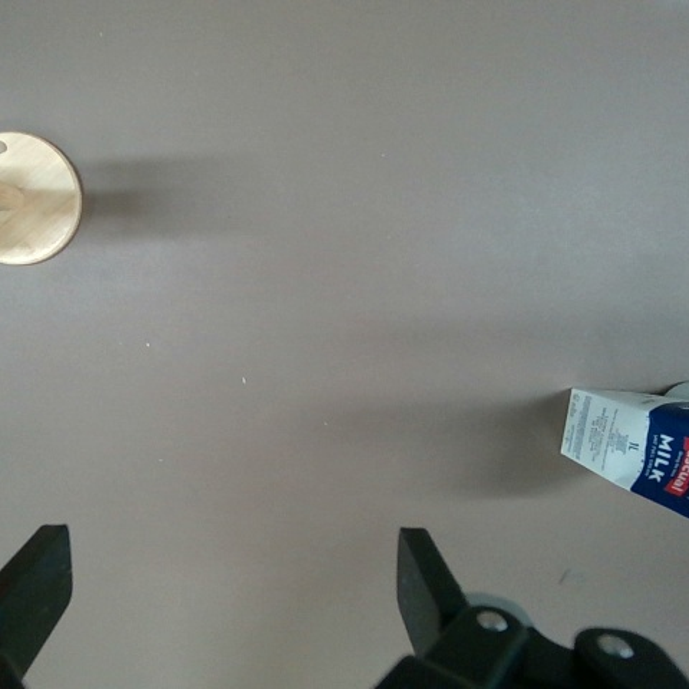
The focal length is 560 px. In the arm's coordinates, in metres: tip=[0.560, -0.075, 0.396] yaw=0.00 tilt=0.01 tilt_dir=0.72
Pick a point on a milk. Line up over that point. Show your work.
Milk: at (652, 445)
Where the gripper would land: (255, 380)
Gap right in the image ≈ 0.329 m
Gap up in the image ≈ -0.047 m
Image right, in the arm's axes = (cos(yaw), sin(yaw)) = (cos(0.00), sin(0.00)) = (1.000, 0.000)
Image up, in the arm's axes = (-sin(yaw), cos(yaw)) = (0.000, 1.000)
Move = gap right × image right + gap up × image up = 0.329 × (1.000, 0.000) + (-0.047) × (0.000, 1.000) = (0.329, -0.047) m
Goal = tip + move = (0.560, -0.075) + (0.329, -0.047) = (0.889, -0.122) m
Length of the move = √(0.329² + (-0.047)²) = 0.332 m
Lined up before moving (within 0.02 m)? 0.332 ≥ 0.02, so no
